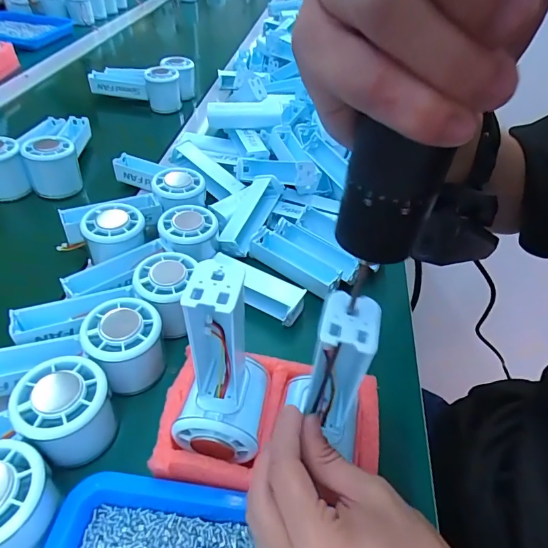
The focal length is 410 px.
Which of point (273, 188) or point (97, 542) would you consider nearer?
point (97, 542)

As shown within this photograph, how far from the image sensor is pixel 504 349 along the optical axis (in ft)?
1.75

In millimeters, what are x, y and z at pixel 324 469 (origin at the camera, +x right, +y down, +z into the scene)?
(26, 100, 207)

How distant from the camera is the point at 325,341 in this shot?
18.1cm

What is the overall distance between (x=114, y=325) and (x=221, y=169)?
0.28 m

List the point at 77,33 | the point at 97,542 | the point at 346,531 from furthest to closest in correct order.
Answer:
the point at 77,33 → the point at 97,542 → the point at 346,531

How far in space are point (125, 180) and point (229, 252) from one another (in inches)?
7.77

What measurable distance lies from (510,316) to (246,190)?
0.38 metres

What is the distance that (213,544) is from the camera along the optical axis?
0.25m

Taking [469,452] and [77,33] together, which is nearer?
[469,452]

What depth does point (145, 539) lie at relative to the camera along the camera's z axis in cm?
24.9

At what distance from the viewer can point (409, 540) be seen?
17.8 cm

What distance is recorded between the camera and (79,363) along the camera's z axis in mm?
277

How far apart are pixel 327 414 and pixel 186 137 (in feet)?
1.58

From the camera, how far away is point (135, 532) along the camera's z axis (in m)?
0.25

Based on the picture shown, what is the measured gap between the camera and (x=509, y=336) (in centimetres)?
53.0

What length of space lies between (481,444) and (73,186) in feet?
1.77

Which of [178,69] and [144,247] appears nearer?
[144,247]

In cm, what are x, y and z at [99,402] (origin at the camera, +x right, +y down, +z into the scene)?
(-11.3, 8.3, 26.2)

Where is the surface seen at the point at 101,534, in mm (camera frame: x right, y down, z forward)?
(-105, 160, 248)

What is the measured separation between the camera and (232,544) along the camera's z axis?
0.25 m

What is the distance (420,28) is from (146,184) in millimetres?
468

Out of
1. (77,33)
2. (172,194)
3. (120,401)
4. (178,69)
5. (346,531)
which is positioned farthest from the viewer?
(77,33)
